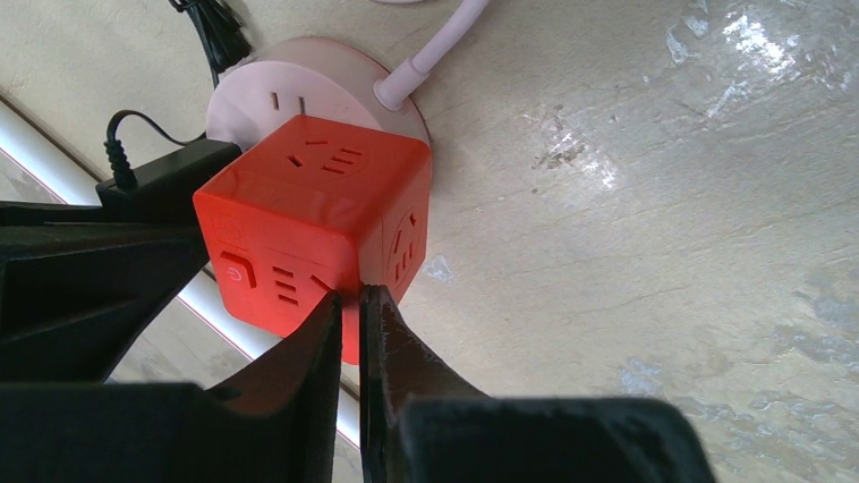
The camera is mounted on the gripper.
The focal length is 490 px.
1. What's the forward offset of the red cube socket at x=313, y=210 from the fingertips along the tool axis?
1.3 cm.
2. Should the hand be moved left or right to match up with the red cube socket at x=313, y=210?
From what I can see, left.
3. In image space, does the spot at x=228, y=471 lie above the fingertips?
No.
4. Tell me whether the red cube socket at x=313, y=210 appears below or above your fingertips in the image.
The red cube socket at x=313, y=210 appears above the fingertips in the image.
